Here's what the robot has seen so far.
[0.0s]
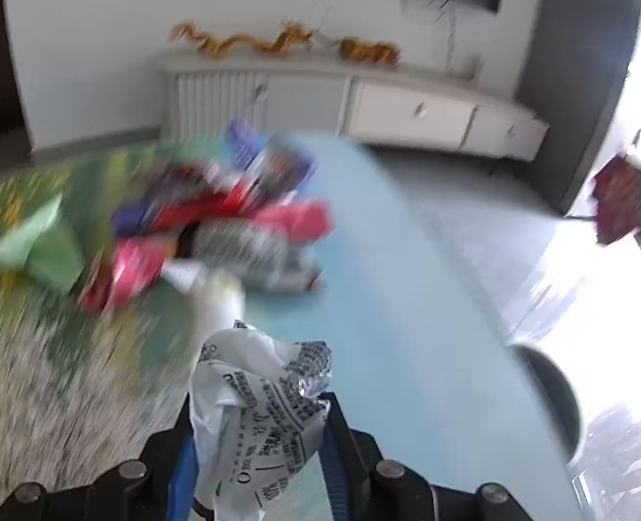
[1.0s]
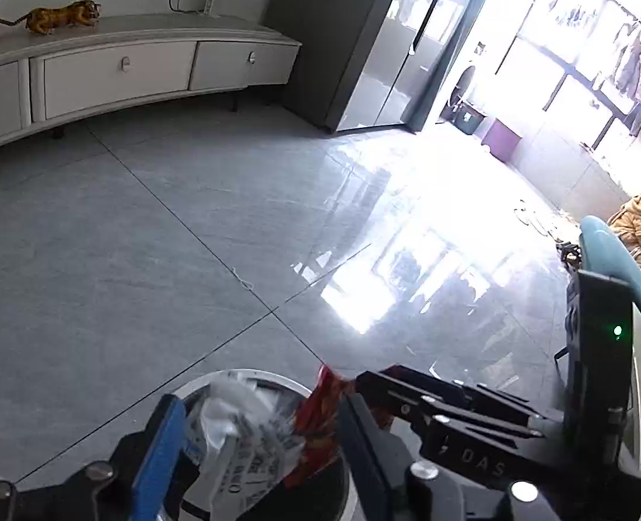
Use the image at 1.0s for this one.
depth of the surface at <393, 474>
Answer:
7.9 cm
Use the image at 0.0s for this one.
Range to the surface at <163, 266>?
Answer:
22.1 cm
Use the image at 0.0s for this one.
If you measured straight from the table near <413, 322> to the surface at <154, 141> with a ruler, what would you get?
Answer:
139.4 cm
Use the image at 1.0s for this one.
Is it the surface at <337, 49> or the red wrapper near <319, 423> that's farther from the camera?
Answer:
the surface at <337, 49>
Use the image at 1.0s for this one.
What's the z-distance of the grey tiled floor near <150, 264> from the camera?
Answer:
76.6 cm
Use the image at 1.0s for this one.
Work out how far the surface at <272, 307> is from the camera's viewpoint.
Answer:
82.2 cm
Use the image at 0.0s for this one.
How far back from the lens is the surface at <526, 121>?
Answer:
147.4 cm
